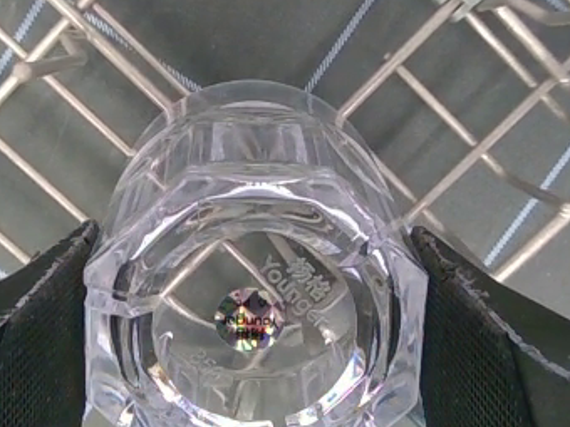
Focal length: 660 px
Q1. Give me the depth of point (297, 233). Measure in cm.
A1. ~13 centimetres

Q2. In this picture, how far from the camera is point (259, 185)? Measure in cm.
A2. ~12 centimetres

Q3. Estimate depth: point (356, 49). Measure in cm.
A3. ~26 centimetres

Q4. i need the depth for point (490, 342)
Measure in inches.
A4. ~4 inches

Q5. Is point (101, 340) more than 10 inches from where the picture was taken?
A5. No

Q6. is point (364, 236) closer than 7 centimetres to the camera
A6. No

